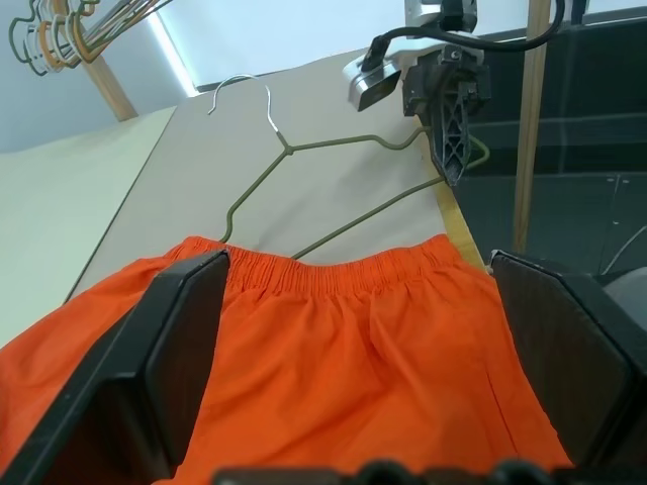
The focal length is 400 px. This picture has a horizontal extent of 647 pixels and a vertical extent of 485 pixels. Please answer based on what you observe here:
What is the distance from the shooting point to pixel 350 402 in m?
0.226

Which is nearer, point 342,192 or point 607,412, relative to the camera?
point 607,412

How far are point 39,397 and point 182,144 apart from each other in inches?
15.78

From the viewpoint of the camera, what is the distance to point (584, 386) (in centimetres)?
6.9

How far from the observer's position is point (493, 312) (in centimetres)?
24.1

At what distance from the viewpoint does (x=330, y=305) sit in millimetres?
280

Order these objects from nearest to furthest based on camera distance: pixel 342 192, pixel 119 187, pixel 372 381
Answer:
1. pixel 372 381
2. pixel 342 192
3. pixel 119 187

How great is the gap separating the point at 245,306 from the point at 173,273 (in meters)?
0.218

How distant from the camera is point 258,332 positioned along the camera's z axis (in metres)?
0.272

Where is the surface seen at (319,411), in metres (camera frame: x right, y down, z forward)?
(-0.002, 0.097, 0.227)

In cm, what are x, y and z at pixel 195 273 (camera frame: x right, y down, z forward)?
(-2.7, 0.7, 8.4)

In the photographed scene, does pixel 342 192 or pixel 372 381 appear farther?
pixel 342 192

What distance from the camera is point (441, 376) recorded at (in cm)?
22.2

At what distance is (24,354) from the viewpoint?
31.3 centimetres

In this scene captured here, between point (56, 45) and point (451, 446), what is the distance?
2.334 ft

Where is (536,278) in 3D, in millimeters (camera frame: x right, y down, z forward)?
(46, 8, 85)

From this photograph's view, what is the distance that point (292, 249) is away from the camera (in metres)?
0.355

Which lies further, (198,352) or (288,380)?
(288,380)

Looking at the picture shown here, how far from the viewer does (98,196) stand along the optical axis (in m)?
0.540

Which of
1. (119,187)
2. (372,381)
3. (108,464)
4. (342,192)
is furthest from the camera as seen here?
(119,187)

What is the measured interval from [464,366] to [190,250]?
253 mm

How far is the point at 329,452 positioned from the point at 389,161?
287 millimetres

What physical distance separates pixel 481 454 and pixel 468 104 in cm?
26.6
